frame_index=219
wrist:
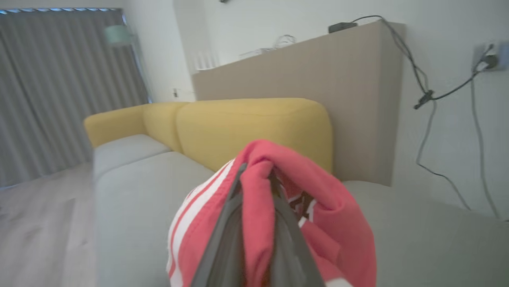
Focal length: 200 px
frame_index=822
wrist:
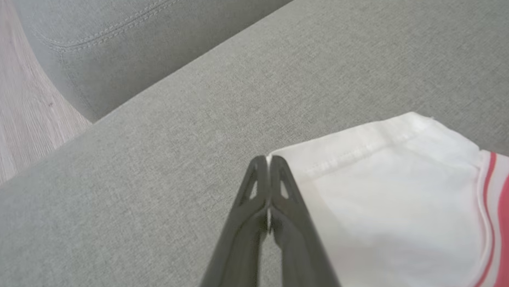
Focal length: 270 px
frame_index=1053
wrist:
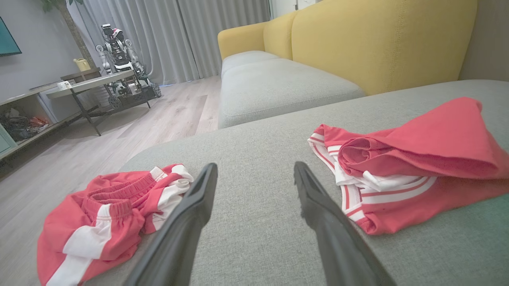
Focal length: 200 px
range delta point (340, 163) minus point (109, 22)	-272cm
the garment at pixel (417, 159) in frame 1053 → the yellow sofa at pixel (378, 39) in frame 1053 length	60cm
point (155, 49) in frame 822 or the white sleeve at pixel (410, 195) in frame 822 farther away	point (155, 49) in frame 822
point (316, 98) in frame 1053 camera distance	70cm
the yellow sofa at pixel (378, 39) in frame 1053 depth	63cm
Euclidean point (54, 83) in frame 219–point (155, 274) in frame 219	320cm
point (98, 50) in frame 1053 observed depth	222cm
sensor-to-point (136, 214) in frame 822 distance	19cm
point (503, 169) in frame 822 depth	14cm
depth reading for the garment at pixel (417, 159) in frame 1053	20cm
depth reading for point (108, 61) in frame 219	274cm
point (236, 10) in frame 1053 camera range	316cm
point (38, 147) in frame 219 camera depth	240cm
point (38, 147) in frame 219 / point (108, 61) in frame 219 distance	146cm
